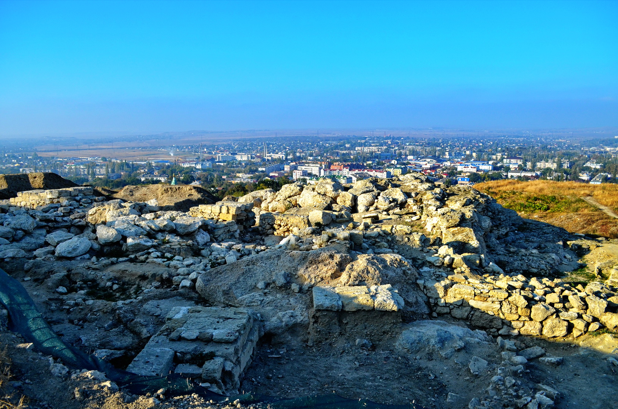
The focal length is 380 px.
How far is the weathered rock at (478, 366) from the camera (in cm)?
523.4
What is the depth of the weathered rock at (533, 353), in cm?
562.1
